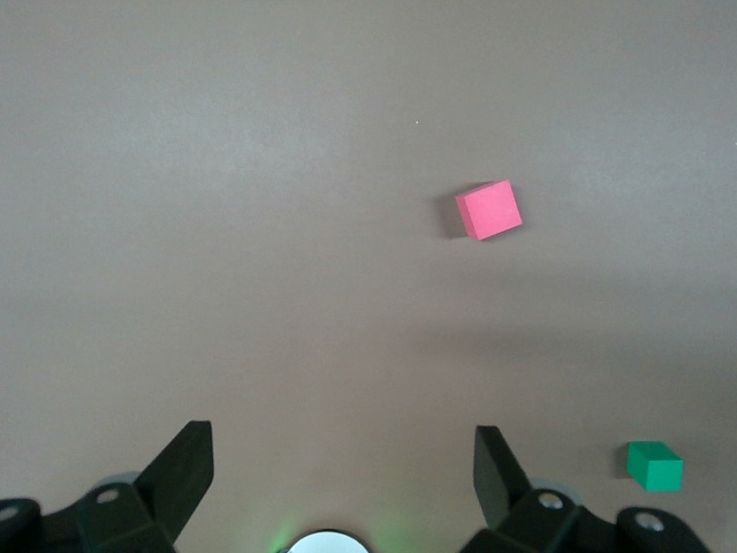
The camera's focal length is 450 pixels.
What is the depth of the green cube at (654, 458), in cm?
63.0
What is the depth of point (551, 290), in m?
0.64
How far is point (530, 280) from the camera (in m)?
0.64
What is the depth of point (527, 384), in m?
0.67
